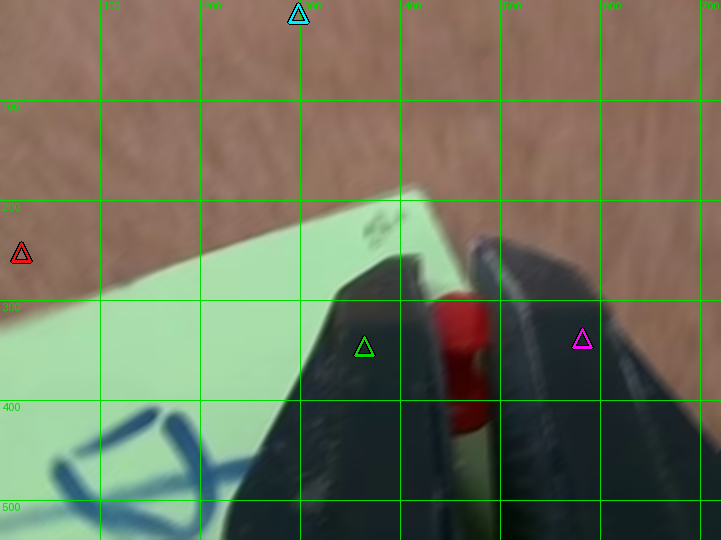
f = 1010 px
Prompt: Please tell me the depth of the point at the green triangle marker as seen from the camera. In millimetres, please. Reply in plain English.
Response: The point at the green triangle marker appears at a camera distance of 80 mm.

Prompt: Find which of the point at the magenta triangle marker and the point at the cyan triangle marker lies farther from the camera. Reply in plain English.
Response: Looking at the point at the magenta triangle marker and the point at the cyan triangle marker, the one further back is the point at the cyan triangle marker.

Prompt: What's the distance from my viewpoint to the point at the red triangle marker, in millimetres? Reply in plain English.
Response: The point at the red triangle marker lies at roughly 130 mm from the camera.

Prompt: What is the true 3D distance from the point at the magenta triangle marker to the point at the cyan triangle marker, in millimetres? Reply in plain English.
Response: The real-world distance between the point at the magenta triangle marker and the point at the cyan triangle marker is approximately 95 mm.

